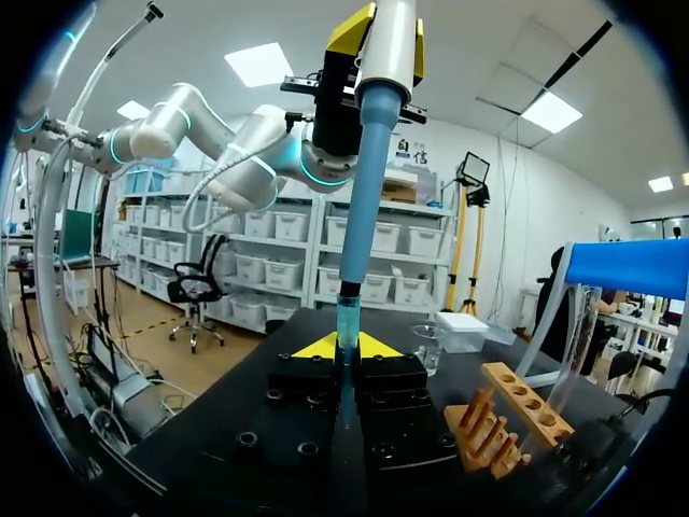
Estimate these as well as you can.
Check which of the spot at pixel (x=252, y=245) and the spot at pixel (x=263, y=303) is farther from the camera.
the spot at pixel (x=252, y=245)

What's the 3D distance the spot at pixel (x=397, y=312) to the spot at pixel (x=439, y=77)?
7.6 ft

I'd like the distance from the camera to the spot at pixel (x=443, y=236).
6.7 ft

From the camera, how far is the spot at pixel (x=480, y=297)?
7.3 ft

